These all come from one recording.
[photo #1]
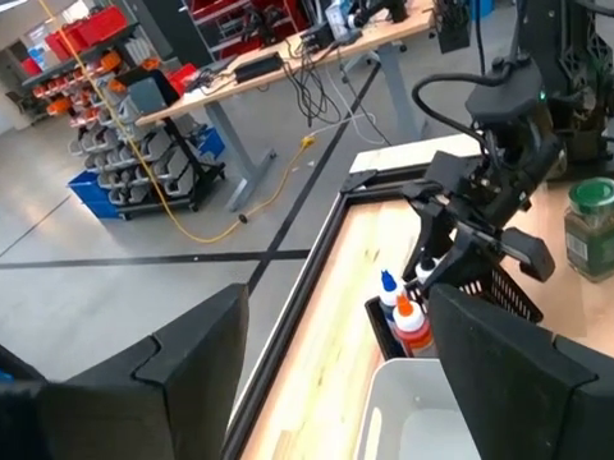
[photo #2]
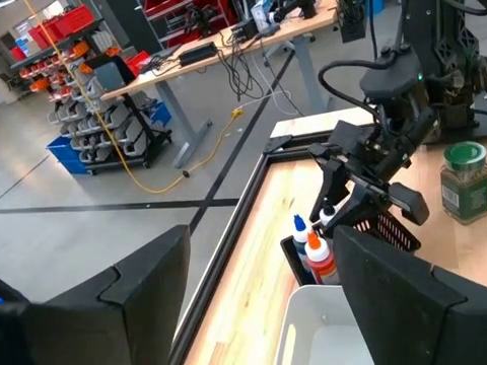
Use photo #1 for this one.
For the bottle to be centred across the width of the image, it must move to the left.
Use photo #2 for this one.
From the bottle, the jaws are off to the left as seen in the photo.
